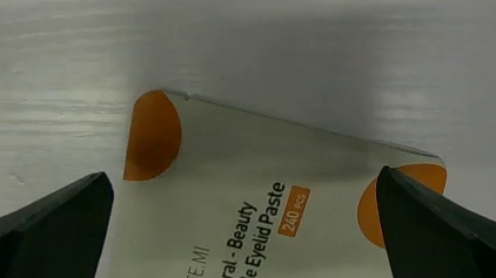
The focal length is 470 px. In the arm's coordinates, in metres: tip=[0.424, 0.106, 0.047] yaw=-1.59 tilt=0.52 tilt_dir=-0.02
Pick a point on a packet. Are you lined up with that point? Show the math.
Packet: pixel (250, 235)
Going straight down, the gripper lands at: (245, 157)
Error right in the image ~ 0.002 m
Error up in the image ~ -0.034 m
Image right, in the arm's axes = (cos(yaw), sin(yaw)) = (cos(-1.59), sin(-1.59)) = (-0.019, -1.000)
Image up, in the arm's axes = (-sin(yaw), cos(yaw)) = (1.000, -0.019)
Move = error right * image right + error up * image up = 0.002 * (-0.019, -1.000) + (-0.034) * (1.000, -0.019) = (-0.034, -0.001) m
Target = tip + move = (0.424, 0.106) + (-0.034, -0.001) = (0.390, 0.105) m
Length of the move = sqrt((-0.034)**2 + (-0.001)**2) = 0.034 m
Lined up (within 0.02 m)? 0.034 >= 0.02, so no
